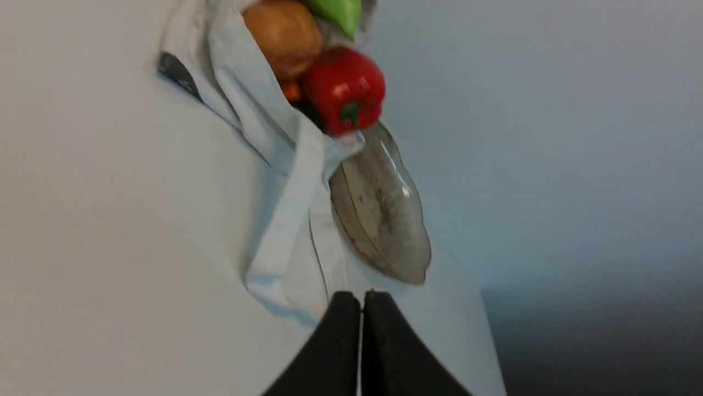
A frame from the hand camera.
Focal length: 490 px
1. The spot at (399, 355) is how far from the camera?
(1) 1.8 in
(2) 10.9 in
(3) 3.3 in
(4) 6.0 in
(3) 3.3 in
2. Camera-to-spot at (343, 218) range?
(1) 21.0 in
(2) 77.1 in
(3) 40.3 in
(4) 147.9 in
(1) 21.0 in
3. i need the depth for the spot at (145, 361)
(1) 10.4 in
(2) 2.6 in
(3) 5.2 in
(1) 10.4 in
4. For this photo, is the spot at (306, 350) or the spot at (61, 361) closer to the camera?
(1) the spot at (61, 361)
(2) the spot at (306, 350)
(2) the spot at (306, 350)
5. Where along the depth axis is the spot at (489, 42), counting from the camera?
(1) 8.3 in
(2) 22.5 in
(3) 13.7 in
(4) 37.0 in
(2) 22.5 in
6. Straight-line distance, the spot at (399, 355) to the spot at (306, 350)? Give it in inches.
0.6 in
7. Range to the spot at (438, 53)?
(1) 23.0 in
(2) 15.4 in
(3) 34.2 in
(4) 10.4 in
(1) 23.0 in
